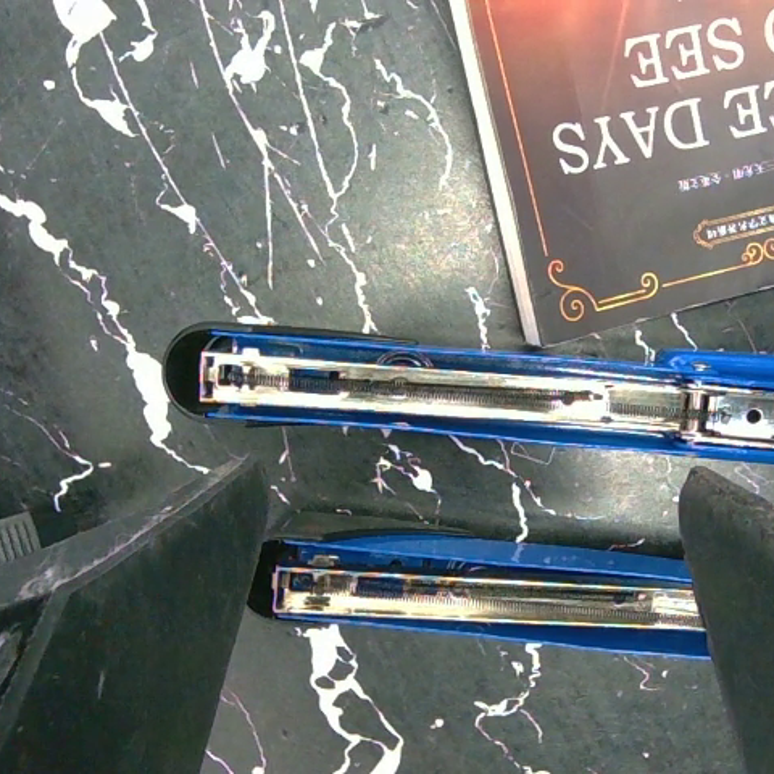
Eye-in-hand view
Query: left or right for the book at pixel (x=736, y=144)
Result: right
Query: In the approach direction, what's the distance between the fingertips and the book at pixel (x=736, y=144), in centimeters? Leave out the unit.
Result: 9.7
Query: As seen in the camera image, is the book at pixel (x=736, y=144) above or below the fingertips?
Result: above
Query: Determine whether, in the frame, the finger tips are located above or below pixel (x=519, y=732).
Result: above
